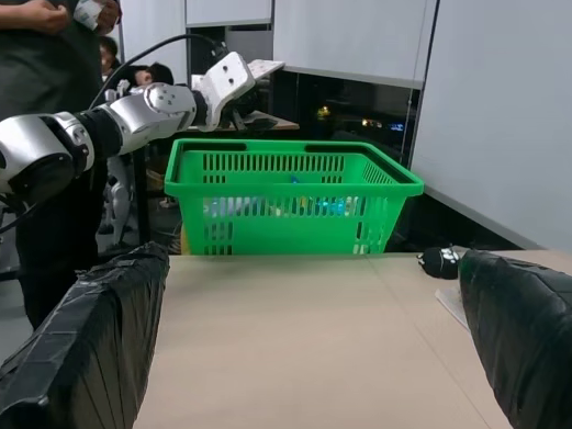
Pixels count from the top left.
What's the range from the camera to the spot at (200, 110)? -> 54.0 cm
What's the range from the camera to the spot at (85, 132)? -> 42.4 cm
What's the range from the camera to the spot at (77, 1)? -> 102.3 cm
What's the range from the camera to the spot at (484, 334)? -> 8.9 cm
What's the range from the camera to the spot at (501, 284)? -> 8.4 cm
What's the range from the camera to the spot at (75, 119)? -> 42.4 cm
